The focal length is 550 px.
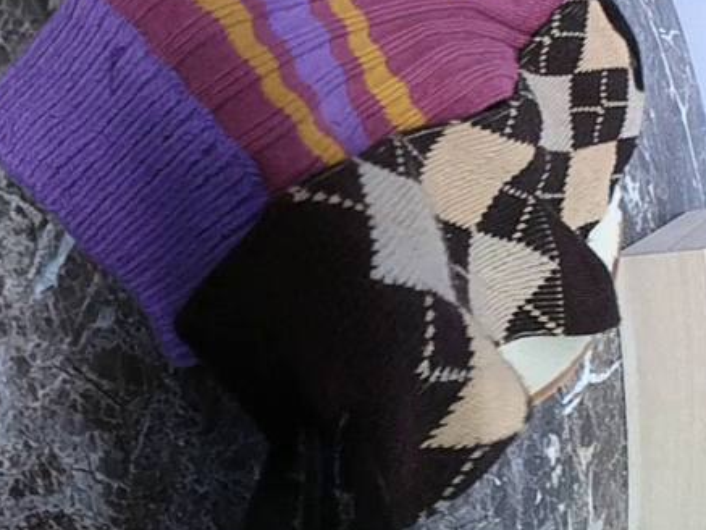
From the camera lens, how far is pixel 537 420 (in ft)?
0.723

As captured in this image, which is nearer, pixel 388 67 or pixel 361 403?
pixel 361 403

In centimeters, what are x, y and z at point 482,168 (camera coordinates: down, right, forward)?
(-2.8, 3.9, 16.0)

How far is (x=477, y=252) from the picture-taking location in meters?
0.165

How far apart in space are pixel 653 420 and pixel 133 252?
0.910 feet

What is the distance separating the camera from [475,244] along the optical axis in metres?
0.165

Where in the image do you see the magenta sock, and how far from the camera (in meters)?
(270,29), 0.117 meters

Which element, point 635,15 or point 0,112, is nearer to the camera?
point 0,112

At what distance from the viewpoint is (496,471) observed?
20.1cm

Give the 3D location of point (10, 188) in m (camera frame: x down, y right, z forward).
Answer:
(-0.016, -0.075, 0.104)

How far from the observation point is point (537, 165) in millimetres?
175

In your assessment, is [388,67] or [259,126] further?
[388,67]

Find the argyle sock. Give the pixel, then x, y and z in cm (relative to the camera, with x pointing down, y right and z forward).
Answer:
(512, 207), at (-1.8, 5.1, 17.2)

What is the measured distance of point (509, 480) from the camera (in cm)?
20.8

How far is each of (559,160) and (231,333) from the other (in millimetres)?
150

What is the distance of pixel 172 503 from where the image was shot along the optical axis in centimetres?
12.3

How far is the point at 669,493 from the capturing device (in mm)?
262

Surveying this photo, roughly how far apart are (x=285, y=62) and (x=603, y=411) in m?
0.237

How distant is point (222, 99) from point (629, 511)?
0.321 metres
